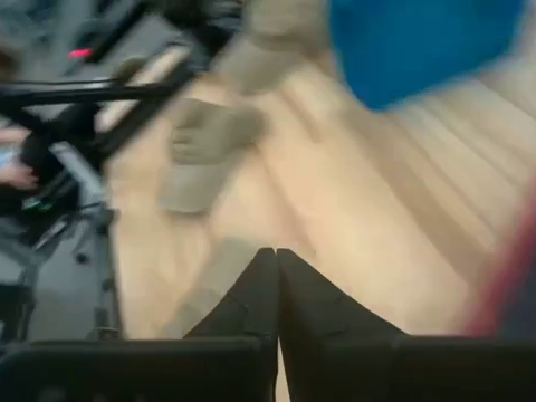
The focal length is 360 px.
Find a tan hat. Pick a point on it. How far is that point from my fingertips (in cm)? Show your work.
Where the fingertips would meet: pixel (277, 265), depth: about 10.9 cm
Tan hat: pixel (206, 145), depth: about 54.8 cm
Ahead = object depth - fingertip depth = 54.8 - 10.9 = 43.9 cm
Right of the fingertips: about -6.6 cm
Down from the fingertips: about -10.6 cm
Distance = sqrt(ahead^2 + right^2 + down^2) = sqrt(43.9^2 + (-6.6)^2 + (-10.6)^2) = 45.6 cm
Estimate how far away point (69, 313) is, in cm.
224.1
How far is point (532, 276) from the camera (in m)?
0.305
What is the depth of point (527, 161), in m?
0.341
